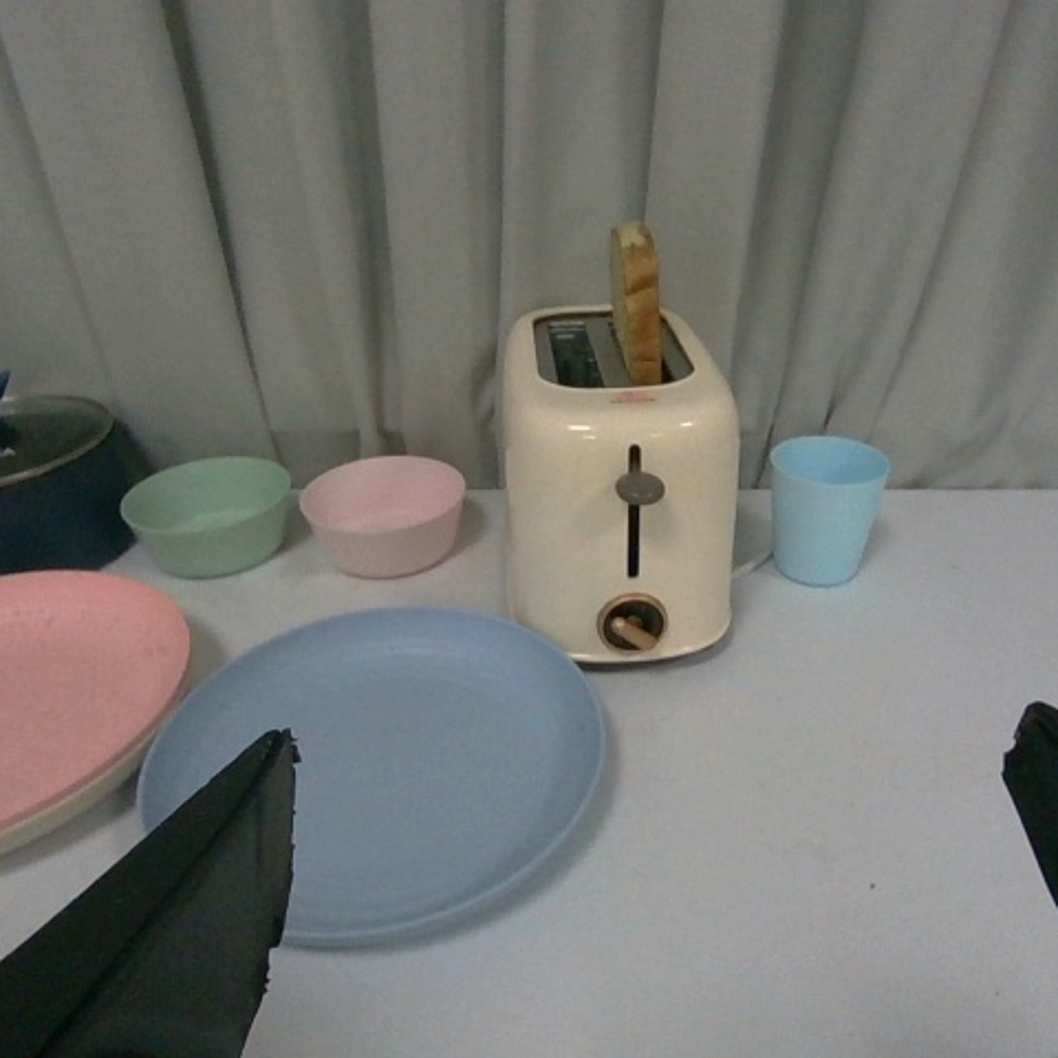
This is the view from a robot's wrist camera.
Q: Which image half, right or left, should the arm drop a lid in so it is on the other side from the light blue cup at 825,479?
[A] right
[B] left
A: B
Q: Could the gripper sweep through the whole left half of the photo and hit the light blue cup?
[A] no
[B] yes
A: A
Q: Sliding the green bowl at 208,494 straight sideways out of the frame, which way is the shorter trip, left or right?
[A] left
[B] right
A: A
